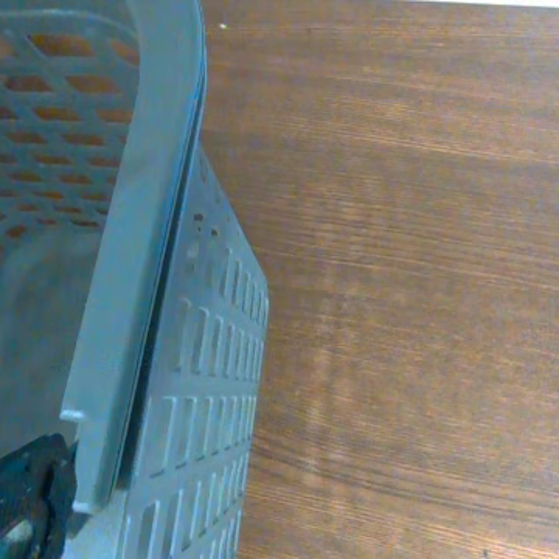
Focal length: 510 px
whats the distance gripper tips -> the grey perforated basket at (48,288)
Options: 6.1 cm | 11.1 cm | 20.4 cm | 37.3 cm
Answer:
37.3 cm
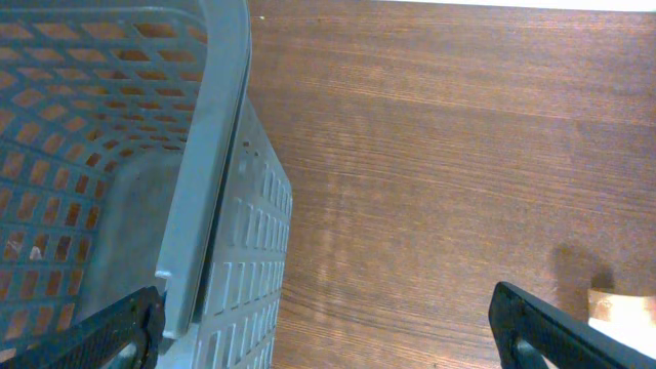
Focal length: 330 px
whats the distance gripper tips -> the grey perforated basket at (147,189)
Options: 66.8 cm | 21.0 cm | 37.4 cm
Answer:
37.4 cm
